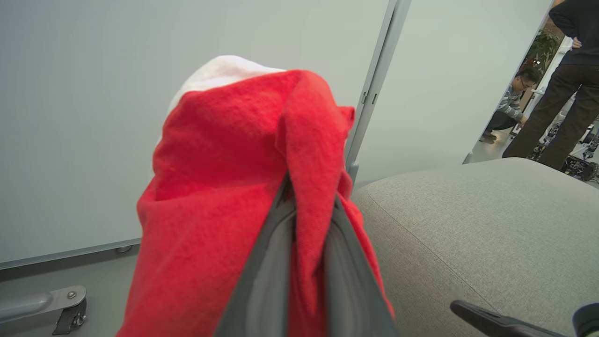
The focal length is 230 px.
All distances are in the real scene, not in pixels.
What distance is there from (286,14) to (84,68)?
384 millimetres

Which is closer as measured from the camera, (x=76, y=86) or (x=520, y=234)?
(x=76, y=86)

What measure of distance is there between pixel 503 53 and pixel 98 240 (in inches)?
62.94

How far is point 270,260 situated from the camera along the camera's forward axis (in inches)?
2.52

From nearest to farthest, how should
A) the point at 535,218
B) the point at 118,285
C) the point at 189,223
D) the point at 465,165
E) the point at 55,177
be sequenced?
the point at 189,223 < the point at 55,177 < the point at 535,218 < the point at 118,285 < the point at 465,165

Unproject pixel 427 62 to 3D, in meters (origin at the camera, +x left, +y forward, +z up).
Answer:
(-0.433, 0.771, 0.339)

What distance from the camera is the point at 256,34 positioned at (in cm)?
46.9

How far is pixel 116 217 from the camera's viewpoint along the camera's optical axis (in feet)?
1.680

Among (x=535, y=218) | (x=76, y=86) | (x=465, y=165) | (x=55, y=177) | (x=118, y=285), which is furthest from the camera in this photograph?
(x=465, y=165)

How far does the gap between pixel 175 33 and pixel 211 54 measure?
0.232ft

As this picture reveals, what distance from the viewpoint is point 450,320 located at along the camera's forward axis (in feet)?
1.094

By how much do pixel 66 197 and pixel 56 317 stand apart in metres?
0.238

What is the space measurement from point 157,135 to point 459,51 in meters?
1.017

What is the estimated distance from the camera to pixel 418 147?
1.010 meters

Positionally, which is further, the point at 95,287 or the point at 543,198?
the point at 543,198

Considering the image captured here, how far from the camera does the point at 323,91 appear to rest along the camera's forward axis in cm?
9.1

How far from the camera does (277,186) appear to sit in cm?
9.8

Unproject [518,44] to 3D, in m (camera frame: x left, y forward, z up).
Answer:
(-0.999, 0.997, 0.537)

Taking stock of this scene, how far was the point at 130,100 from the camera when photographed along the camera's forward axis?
0.417 m

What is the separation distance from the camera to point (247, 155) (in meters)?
0.100

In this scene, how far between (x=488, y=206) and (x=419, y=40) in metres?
0.530

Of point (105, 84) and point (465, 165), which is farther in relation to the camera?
point (465, 165)

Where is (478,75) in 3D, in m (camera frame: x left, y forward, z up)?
(-0.763, 0.958, 0.372)
